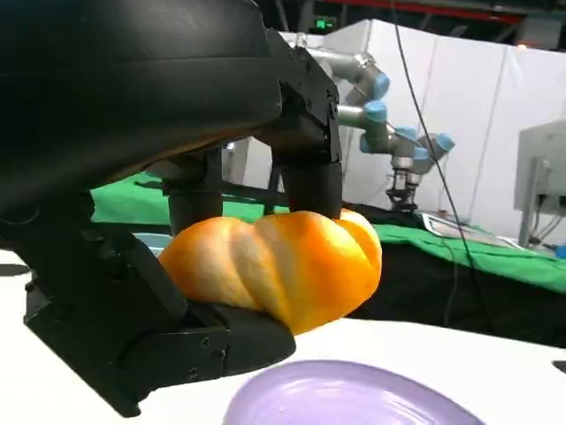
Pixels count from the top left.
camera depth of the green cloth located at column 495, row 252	2.6ft
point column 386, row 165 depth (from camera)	6.6ft
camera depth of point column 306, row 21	12.9ft
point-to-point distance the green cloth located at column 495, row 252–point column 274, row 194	1.7ft
